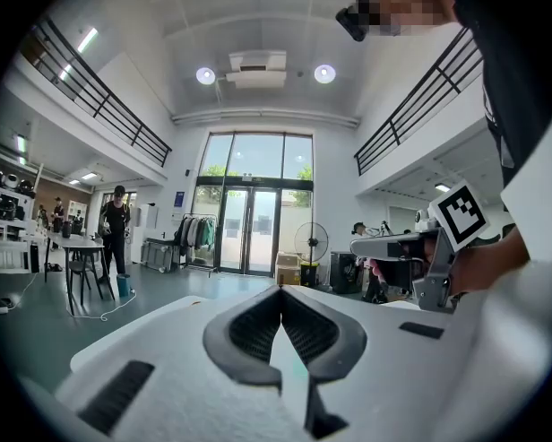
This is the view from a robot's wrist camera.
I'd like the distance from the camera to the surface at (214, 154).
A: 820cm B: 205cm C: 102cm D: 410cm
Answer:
D
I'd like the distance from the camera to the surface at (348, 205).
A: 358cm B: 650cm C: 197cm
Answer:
A
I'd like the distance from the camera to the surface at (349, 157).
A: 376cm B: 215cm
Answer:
A
